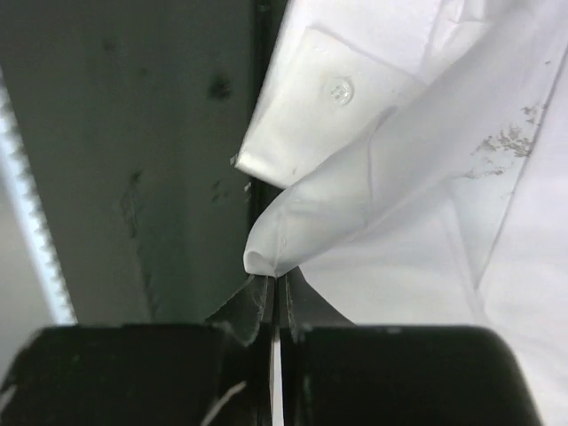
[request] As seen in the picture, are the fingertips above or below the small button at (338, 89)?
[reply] below
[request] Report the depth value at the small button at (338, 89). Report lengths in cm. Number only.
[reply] 14.5
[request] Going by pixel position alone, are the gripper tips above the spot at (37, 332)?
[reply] yes
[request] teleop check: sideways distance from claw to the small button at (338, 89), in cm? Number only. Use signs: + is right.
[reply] +2.6
